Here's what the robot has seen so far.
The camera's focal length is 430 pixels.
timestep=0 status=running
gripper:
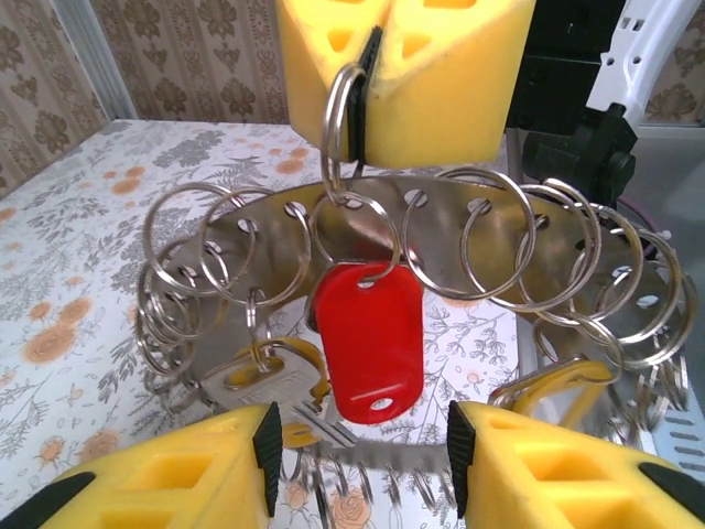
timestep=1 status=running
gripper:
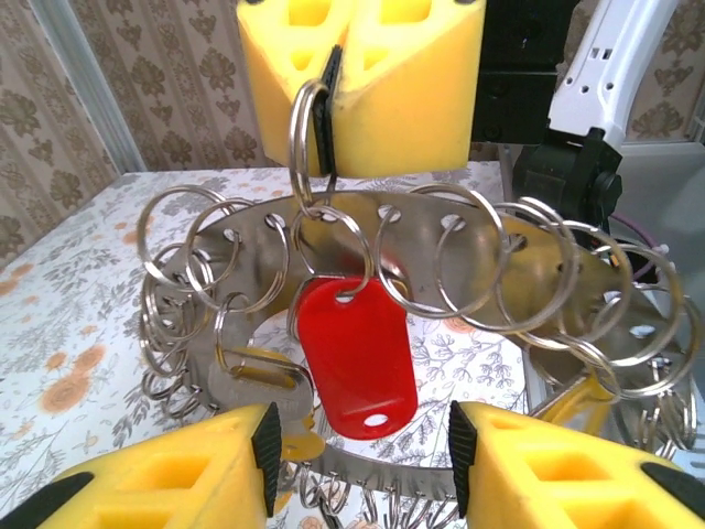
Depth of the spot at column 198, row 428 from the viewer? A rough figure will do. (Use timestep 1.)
8 cm
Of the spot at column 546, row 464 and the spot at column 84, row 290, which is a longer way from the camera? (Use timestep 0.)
the spot at column 84, row 290
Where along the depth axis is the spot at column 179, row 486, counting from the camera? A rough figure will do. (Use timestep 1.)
7 cm
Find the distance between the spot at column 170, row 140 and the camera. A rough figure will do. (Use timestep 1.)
85 cm
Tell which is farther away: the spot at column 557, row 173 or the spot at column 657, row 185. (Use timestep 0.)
the spot at column 657, row 185
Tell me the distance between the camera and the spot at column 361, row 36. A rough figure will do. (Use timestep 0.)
7 cm
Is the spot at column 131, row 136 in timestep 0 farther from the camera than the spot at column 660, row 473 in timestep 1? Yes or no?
yes
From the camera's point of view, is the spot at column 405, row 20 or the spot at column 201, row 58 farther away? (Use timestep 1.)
the spot at column 201, row 58
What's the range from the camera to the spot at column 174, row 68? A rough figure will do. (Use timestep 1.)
75 cm
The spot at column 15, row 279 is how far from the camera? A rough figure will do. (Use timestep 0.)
48 cm
